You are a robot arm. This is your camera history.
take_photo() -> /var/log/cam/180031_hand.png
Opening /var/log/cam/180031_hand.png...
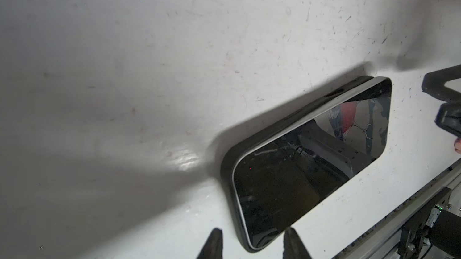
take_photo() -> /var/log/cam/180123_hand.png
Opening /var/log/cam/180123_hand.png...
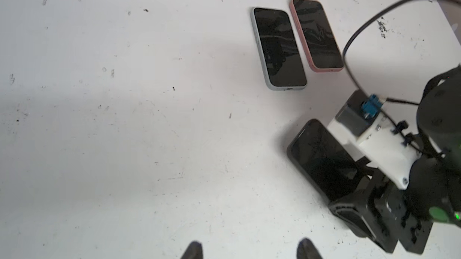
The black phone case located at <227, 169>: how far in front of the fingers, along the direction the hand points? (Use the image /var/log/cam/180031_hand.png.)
2.6 cm.

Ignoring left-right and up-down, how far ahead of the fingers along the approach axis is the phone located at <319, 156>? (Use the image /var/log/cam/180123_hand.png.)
21.9 cm.

